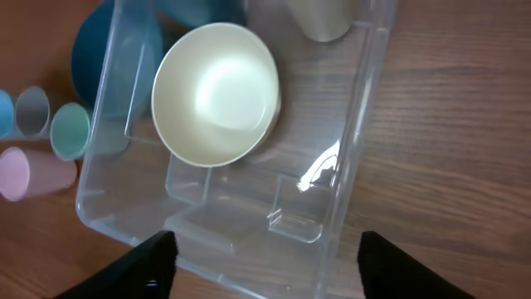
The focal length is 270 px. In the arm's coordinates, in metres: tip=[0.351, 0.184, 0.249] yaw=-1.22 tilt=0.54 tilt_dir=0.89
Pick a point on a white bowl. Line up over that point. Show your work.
White bowl: pixel (216, 94)
Going straight down, the gripper lands at: (324, 181)
Error right in the picture: about -0.151 m
Error up in the picture: about 0.121 m
Picture right, in the arm's axes = (cos(yaw), sin(yaw)) = (cos(-1.22), sin(-1.22)) = (0.344, -0.939)
Picture up, in the arm's axes = (-sin(yaw), cos(yaw)) = (0.939, 0.344)
Move = error right * picture right + error up * picture up = -0.151 * (0.344, -0.939) + 0.121 * (0.939, 0.344) = (0.062, 0.183) m
New position = tip + move = (0.351, 0.184) + (0.062, 0.183) = (0.413, 0.367) m
Distance to move = sqrt(0.062^2 + 0.183^2) = 0.193 m
Lined up before moving (within 0.02 m)? 0.193 >= 0.02, so no
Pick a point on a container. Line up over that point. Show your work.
Container: pixel (253, 212)
Going straight down, the gripper lands at: (324, 181)
Error right in the picture: about -0.095 m
Error up in the picture: about -0.045 m
Picture right, in the arm's axes = (cos(yaw), sin(yaw)) = (cos(-1.22), sin(-1.22)) = (0.344, -0.939)
Picture up, in the arm's axes = (-sin(yaw), cos(yaw)) = (0.939, 0.344)
Move = error right * picture right + error up * picture up = -0.095 * (0.344, -0.939) + (-0.045) * (0.939, 0.344) = (-0.075, 0.074) m
New position = tip + move = (0.351, 0.184) + (-0.075, 0.074) = (0.276, 0.258) m
Distance to move = sqrt((-0.075)^2 + 0.074^2) = 0.105 m
Lined up before moving (within 0.02 m)? 0.105 >= 0.02, so no
